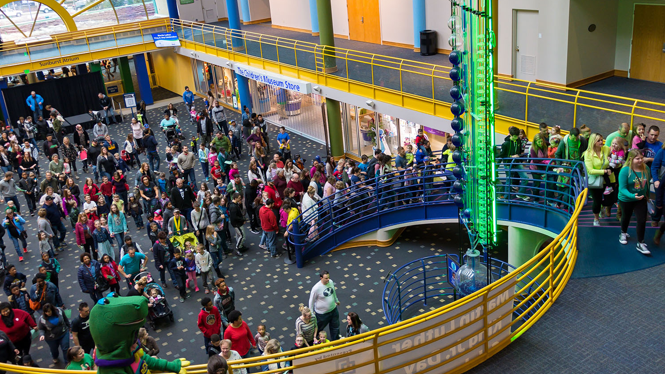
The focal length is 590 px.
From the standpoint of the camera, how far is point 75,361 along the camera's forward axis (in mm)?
7163

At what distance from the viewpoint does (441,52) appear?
64.5 ft

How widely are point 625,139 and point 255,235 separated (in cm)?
854

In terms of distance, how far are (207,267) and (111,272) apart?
177cm

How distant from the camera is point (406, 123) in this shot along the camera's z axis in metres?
17.4

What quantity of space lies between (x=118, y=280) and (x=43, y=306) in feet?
7.51

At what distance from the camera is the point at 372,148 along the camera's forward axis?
1893 centimetres

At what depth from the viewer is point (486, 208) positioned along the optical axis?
8362mm

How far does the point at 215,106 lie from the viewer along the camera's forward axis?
2112 cm

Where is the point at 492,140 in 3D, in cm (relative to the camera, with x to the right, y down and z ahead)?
(219, -64, 802)

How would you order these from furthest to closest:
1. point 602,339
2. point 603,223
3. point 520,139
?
point 520,139 → point 603,223 → point 602,339

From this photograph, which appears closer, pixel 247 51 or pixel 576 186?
pixel 576 186

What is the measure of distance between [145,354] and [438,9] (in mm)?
16733

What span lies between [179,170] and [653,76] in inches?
483

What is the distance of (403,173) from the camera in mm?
13059

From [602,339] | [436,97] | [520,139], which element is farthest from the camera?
[436,97]

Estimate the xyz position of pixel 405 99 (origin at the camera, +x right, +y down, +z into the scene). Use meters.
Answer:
(1.87, -2.26, 15.01)

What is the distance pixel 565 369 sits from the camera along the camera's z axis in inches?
232

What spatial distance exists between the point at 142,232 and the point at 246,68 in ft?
29.2

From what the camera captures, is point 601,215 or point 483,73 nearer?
point 483,73

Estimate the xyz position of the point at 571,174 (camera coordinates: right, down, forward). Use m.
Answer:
(4.10, -0.22, 10.06)

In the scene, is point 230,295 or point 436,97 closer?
point 230,295

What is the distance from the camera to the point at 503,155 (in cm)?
1148
